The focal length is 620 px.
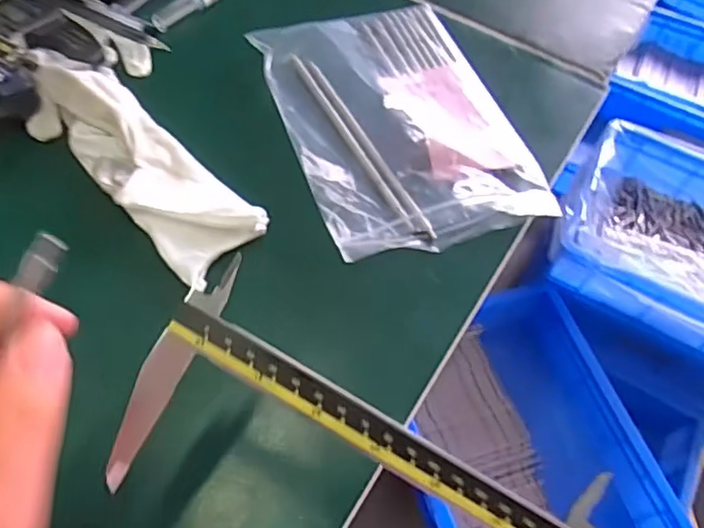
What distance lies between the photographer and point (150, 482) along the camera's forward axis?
0.959 ft

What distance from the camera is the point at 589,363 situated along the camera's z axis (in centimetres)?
89.5

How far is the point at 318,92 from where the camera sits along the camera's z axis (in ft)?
1.33

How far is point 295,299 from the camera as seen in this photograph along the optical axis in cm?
35.5

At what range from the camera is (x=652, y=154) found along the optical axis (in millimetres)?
966

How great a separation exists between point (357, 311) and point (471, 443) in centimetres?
61.4

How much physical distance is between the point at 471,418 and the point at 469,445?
37 millimetres

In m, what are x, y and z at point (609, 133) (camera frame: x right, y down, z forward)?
(0.395, -0.201, 0.967)

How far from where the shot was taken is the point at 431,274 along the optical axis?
357 mm

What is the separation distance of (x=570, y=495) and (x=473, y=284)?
735 mm

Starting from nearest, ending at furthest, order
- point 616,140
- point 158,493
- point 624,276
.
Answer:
point 158,493, point 624,276, point 616,140

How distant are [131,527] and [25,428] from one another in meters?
0.14

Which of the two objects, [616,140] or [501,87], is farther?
[616,140]

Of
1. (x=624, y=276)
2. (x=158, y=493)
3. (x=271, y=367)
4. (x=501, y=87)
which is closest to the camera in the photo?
(x=271, y=367)

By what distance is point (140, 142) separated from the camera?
373 mm

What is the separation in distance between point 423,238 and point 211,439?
0.530 feet

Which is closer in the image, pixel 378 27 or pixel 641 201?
pixel 378 27

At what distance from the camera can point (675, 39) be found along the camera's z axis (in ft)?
4.49

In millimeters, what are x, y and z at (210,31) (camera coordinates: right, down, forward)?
(-105, -173, 448)

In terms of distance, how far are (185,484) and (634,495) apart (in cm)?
75.6

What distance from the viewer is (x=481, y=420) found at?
2.967 feet

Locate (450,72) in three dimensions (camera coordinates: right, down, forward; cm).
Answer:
(6.8, -13.3, 43.0)

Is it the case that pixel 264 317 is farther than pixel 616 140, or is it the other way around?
pixel 616 140
